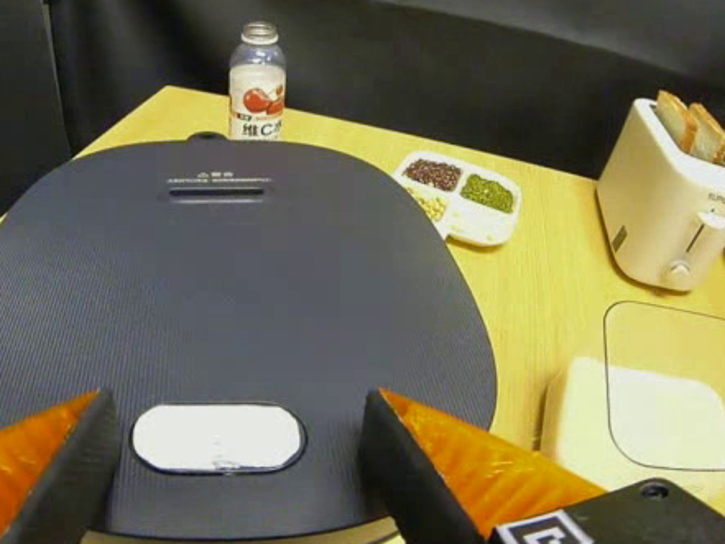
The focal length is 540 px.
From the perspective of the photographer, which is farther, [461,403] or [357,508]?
[461,403]

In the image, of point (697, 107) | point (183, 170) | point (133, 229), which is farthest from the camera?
point (697, 107)

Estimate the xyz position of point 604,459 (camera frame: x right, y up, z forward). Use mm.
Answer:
(178, -156, 328)

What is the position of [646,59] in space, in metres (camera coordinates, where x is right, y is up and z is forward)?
(0.436, 0.321, 0.632)

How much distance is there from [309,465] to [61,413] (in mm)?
76

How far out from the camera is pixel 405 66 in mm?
690

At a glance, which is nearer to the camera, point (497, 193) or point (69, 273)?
point (69, 273)

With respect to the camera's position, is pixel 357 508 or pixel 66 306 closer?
pixel 357 508

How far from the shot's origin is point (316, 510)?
143 millimetres

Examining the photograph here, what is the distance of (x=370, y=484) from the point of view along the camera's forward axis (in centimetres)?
15.1

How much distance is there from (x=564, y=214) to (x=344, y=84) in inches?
14.66

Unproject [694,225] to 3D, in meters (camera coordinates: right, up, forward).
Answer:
(0.350, 0.036, 0.468)

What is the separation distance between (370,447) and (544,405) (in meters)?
0.292

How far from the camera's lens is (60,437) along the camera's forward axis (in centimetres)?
11.6

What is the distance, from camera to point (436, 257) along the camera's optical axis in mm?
230

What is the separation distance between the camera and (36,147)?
798 mm

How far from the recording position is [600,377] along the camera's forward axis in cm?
38.4

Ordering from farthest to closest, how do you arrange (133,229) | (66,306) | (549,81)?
(549,81)
(133,229)
(66,306)

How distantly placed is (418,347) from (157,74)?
77.3 centimetres

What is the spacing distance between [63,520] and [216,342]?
0.314ft

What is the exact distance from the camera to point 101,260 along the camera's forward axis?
197 mm

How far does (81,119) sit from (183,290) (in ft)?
2.757

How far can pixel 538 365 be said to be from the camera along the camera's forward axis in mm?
442
